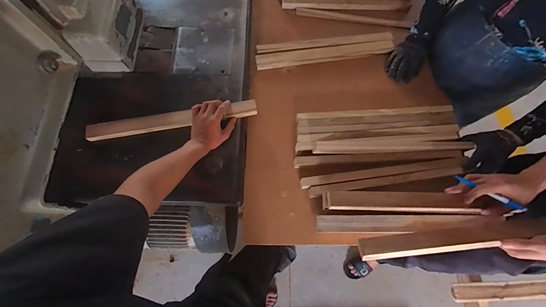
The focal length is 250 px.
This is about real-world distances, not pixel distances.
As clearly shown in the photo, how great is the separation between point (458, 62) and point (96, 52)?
3.317 feet

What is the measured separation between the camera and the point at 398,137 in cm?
72.2

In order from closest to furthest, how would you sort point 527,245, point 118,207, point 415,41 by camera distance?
point 118,207 → point 527,245 → point 415,41

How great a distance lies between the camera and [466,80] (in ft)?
2.54

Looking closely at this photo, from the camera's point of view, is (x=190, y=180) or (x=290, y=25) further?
(x=290, y=25)

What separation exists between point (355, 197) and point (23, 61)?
80.4 centimetres

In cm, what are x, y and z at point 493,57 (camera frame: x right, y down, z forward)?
(60.4, -26.4, 68.7)

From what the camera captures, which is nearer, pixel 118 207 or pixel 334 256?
pixel 118 207

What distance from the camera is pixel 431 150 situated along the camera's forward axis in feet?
2.33

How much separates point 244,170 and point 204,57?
1.287 ft

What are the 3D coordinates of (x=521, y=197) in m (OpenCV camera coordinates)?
(0.552, 0.097, 0.557)

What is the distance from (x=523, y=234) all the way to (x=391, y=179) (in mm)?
273

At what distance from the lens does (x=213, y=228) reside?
0.82 m

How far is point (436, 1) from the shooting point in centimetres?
77.5

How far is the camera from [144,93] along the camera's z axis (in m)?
0.77

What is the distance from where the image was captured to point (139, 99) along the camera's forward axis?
768mm

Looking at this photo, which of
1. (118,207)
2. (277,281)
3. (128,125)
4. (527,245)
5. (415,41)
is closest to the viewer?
(118,207)

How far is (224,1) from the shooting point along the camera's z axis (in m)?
0.88

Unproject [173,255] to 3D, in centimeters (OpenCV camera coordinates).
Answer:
(-57.1, 58.1, 140.1)

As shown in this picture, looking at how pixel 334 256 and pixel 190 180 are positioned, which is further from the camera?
pixel 334 256

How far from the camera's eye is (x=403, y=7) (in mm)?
920

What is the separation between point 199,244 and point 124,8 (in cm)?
75.3

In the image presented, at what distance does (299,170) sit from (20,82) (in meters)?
0.70
